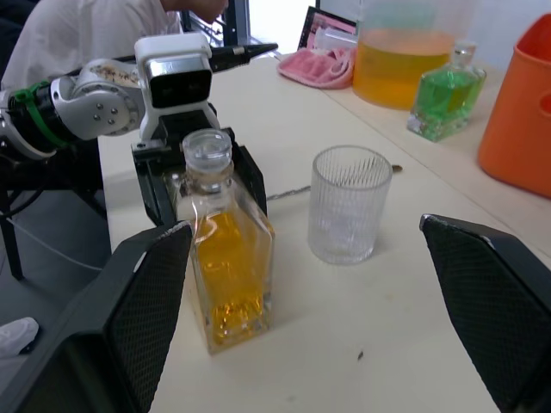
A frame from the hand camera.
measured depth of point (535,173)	38.5 centimeters
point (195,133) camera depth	19.3 centimeters
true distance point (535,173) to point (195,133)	39.4 centimeters
